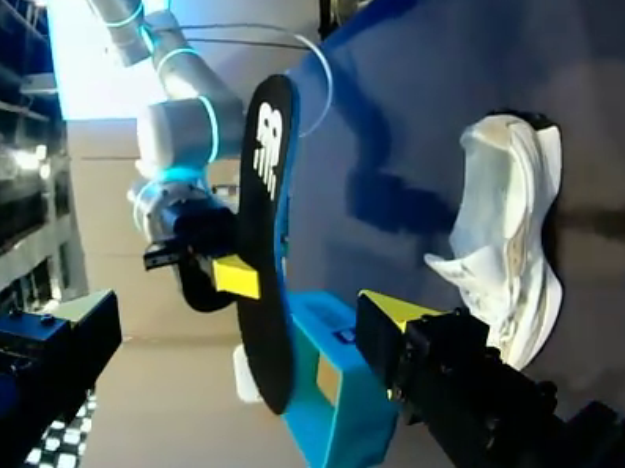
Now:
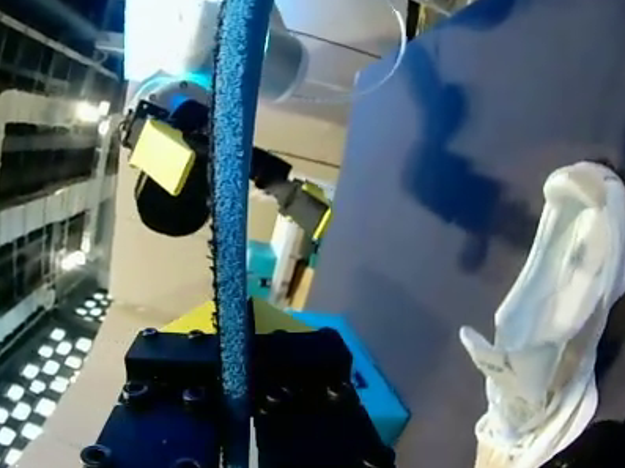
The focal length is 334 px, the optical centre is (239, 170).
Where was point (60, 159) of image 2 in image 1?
[11, 213]
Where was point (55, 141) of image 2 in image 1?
[2, 195]
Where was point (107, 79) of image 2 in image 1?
[38, 122]
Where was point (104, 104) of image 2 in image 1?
[41, 148]
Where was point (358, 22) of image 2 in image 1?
[273, 25]
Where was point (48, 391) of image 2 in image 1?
[63, 446]
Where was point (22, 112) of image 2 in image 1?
out of view
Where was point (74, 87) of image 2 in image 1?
[8, 137]
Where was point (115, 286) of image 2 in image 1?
hidden
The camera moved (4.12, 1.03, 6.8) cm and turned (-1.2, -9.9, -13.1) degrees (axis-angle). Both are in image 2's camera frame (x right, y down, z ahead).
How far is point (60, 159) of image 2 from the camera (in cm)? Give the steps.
In image 1: (11, 213)
Lens distortion: too large to triangulate
Depth by eye ≈ 594.8 cm
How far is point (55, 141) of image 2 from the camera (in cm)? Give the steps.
In image 1: (2, 195)
Lens distortion: too large to triangulate
Depth by eye ≈ 572.1 cm
